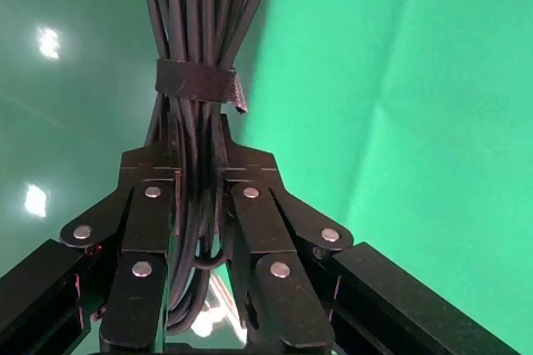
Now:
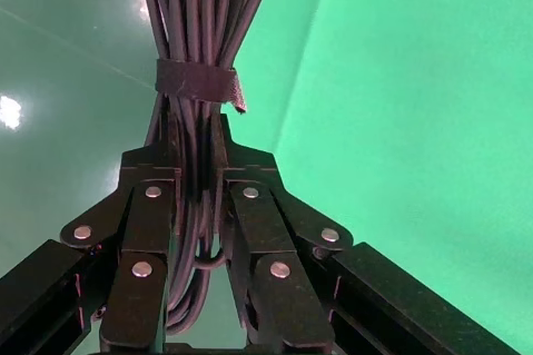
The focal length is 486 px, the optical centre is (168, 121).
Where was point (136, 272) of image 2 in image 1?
on the gripper
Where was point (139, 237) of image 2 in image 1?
on the gripper
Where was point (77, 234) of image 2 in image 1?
on the gripper
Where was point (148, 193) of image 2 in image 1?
on the gripper
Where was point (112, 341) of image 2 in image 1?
on the gripper
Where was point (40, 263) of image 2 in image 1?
on the gripper
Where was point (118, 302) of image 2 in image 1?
on the gripper
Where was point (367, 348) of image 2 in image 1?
on the gripper
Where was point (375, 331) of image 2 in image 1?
on the gripper
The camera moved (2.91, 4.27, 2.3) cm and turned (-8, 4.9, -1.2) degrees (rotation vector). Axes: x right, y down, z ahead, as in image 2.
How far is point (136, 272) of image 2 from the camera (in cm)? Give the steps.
Match in image 1: it moves with the camera, so can't triangulate
Depth ≈ 9.5 cm
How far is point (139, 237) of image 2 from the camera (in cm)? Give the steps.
Match in image 1: it moves with the camera, so can't triangulate
Depth ≈ 10.7 cm
